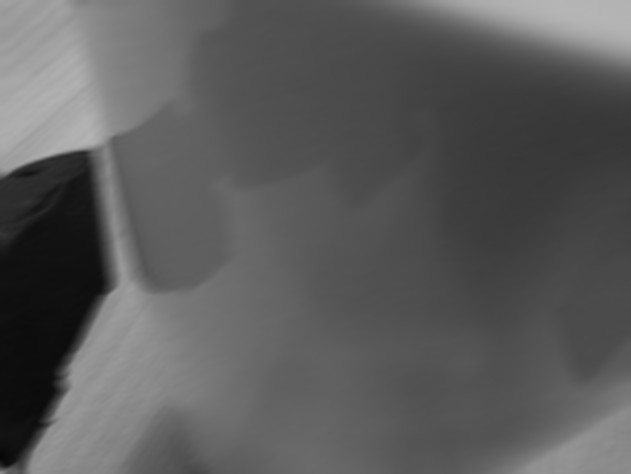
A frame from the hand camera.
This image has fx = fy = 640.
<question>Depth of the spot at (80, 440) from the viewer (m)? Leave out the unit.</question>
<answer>0.111</answer>
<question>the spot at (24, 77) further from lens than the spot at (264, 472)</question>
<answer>Yes</answer>
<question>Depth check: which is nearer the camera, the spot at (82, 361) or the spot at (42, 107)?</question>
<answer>spot at (82, 361)</answer>
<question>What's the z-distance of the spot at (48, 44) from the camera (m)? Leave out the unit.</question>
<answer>0.166</answer>
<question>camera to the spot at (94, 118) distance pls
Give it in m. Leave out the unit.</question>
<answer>0.153</answer>
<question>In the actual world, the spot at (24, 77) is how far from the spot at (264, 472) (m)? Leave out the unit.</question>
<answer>0.122</answer>
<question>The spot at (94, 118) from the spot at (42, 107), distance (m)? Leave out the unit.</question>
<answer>0.013</answer>
